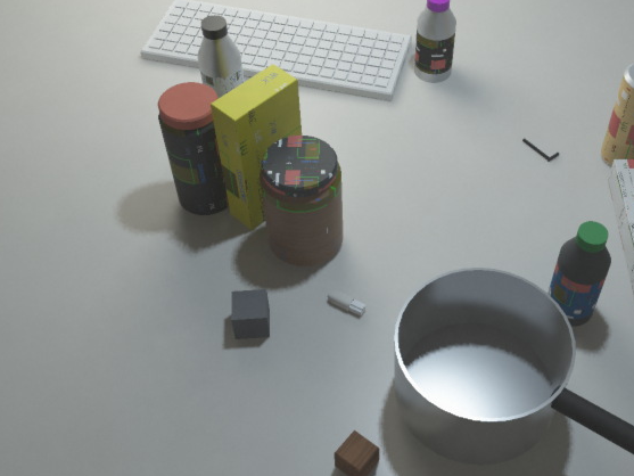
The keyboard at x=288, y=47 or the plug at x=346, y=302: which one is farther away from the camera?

That's the keyboard.

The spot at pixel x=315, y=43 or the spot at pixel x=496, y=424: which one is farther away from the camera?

That's the spot at pixel x=315, y=43.

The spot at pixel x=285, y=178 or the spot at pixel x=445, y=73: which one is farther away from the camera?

That's the spot at pixel x=445, y=73.

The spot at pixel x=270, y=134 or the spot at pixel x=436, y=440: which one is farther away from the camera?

That's the spot at pixel x=270, y=134.

